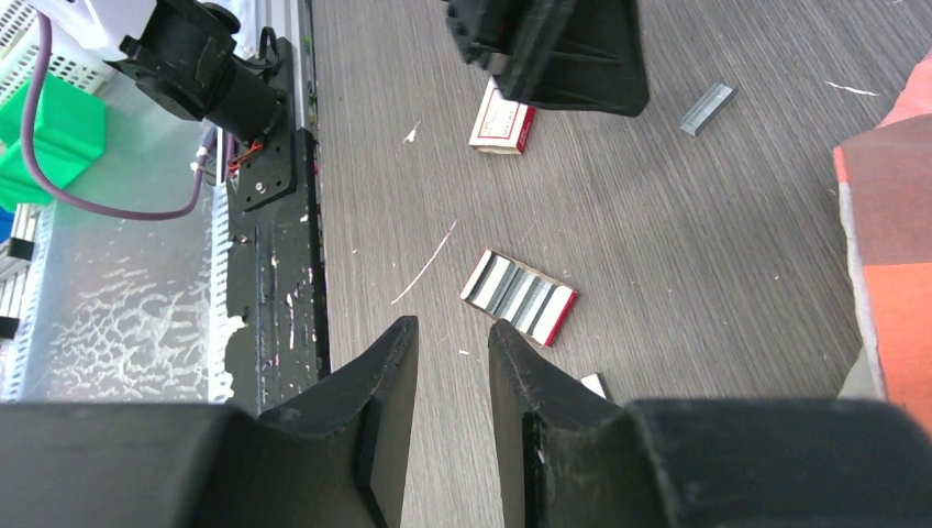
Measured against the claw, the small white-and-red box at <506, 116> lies right.
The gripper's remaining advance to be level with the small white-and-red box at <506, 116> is 22.6 cm.
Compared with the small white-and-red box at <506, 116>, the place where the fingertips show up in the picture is lower.
